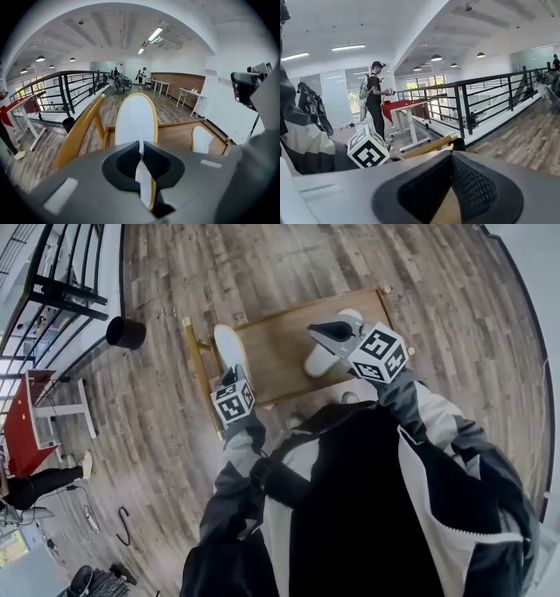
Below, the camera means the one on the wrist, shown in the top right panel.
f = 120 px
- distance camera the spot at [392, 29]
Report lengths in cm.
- approx. 458.8 centimeters
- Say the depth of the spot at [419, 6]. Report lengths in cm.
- approx. 208.4 centimeters
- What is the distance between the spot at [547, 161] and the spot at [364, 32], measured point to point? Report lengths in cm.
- approx. 641.8 centimeters
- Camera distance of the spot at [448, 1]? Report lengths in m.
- approx. 1.230 meters
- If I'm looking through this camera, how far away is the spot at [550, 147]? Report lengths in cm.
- approx. 99.8 centimeters
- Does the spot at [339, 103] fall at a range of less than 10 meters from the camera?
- yes
